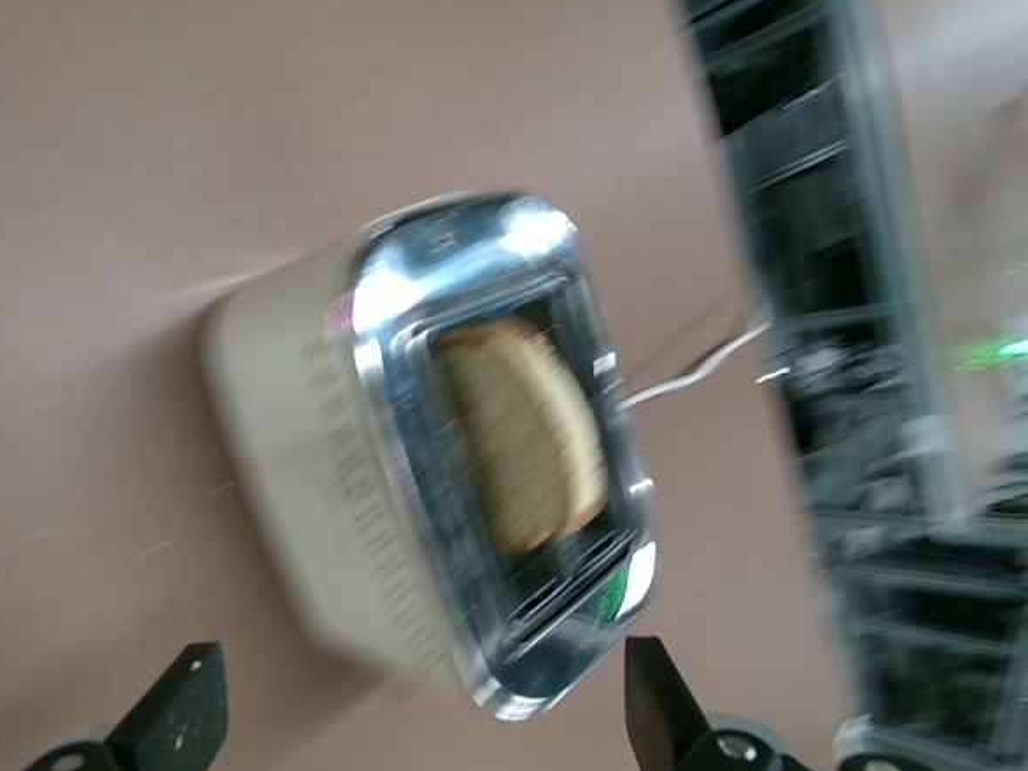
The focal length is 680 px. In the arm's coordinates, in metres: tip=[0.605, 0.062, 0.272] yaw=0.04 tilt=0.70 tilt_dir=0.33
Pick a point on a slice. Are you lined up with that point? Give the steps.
Slice: at (522, 433)
Where the gripper would land if it went straight down: (140, 541)
Gap right in the picture ≈ 0.106 m
Gap up in the picture ≈ 0.056 m
Picture right, in the arm's axes = (cos(yaw), sin(yaw)) = (cos(0.04), sin(0.04)) = (0.999, 0.040)
Picture up, in the arm's axes = (-sin(yaw), cos(yaw)) = (-0.040, 0.999)
Move = gap right · picture right + gap up · picture up = 0.106 · (0.999, 0.040) + 0.056 · (-0.040, 0.999) = (0.104, 0.060) m
Goal = tip + move = (0.605, 0.062) + (0.104, 0.060) = (0.709, 0.122) m
Distance to move = √(0.104² + 0.060²) = 0.120 m
Lined up (within 0.02 m)? 0.120 ≥ 0.02, so no
